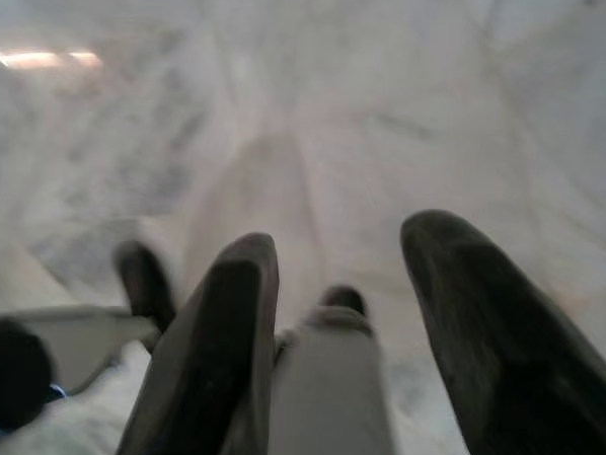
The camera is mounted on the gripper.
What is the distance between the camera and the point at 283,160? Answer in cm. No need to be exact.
64 centimeters
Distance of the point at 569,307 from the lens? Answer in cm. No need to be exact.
60 centimeters
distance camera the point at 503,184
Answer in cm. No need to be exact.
60 centimeters
